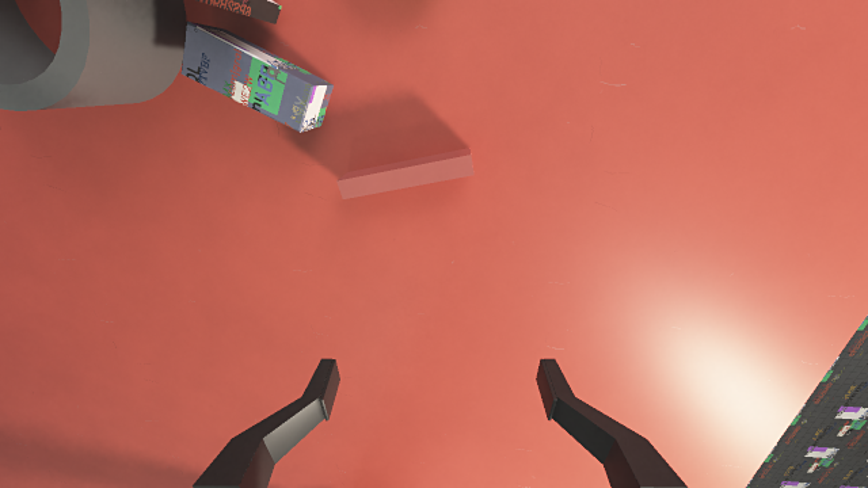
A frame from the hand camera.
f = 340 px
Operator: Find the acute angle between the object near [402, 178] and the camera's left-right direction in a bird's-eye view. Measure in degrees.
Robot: 12
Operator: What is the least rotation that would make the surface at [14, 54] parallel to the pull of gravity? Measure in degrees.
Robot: 0
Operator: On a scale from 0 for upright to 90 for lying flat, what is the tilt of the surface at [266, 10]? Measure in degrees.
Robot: 1
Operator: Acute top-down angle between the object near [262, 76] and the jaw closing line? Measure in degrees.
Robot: 26
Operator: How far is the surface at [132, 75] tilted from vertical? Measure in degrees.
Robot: 0
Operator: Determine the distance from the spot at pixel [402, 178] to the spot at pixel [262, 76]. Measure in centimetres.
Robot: 7.3
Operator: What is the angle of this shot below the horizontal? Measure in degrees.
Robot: 64
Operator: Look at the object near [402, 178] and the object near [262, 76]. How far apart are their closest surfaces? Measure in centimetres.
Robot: 2.7
